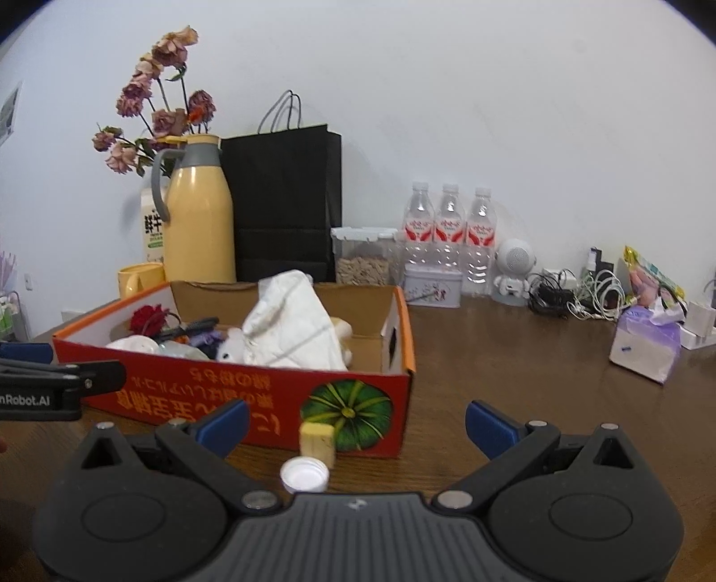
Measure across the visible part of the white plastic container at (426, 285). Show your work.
True span: about 10.2 cm
Edge pixels: (403, 283), (460, 289)
Span in the image = sqrt((460 - 403)^2 + (289 - 283)^2) = 57 px
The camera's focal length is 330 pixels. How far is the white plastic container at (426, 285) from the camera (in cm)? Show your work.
Depth = focal length * true span / span in the image = 330 * 10.2 / 57 = 59.1 cm
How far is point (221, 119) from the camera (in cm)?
65.1
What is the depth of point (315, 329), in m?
0.265
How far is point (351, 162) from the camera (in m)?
0.647
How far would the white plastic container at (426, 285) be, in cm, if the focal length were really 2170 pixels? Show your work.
Depth = focal length * true span / span in the image = 2170 * 10.2 / 57 = 388.3 cm
